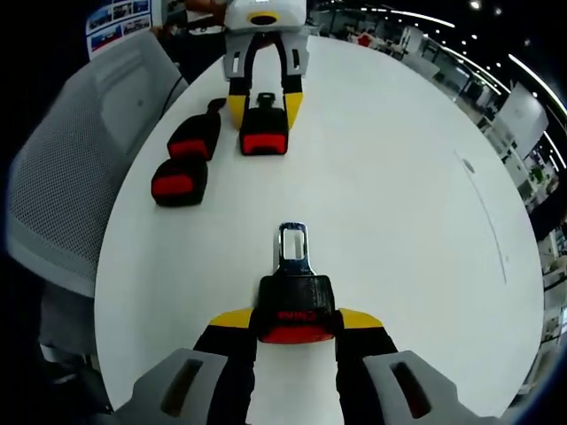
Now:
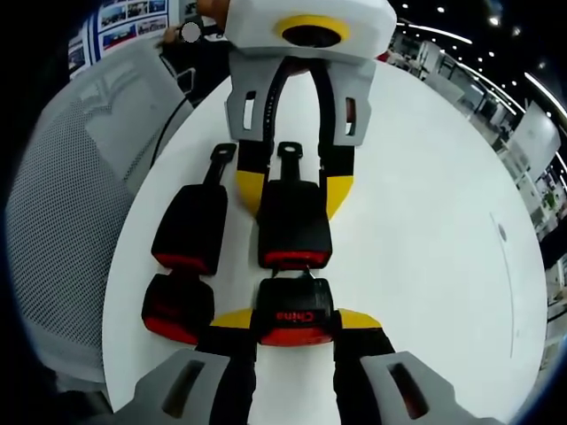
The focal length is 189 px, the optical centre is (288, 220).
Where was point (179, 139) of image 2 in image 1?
[181, 101]
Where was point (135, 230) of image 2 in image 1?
[147, 155]
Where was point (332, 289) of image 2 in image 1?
[297, 168]
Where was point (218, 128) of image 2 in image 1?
[212, 91]
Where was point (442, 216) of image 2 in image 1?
[396, 140]
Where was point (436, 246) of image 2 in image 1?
[390, 156]
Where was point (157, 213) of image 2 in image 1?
[166, 142]
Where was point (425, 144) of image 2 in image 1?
[385, 99]
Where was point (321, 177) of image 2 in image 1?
[283, 99]
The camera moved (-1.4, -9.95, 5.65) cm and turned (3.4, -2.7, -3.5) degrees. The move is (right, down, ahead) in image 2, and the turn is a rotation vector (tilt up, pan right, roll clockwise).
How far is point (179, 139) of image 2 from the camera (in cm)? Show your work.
Same point in image 1: (181, 101)
Lens distortion: too large to triangulate
Depth by eye: about 22.9 cm
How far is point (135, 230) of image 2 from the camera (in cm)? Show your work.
Same point in image 1: (147, 155)
Lens distortion: too large to triangulate
Depth by eye: about 15.3 cm
